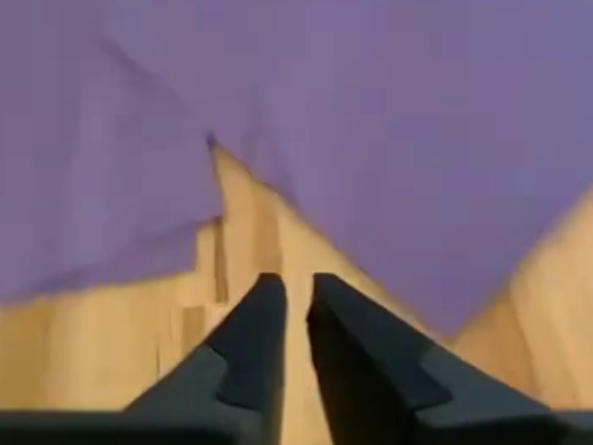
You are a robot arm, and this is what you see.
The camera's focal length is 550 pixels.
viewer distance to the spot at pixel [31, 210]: 24.9 cm
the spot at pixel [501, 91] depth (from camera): 20.7 cm
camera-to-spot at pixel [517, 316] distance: 17.9 cm
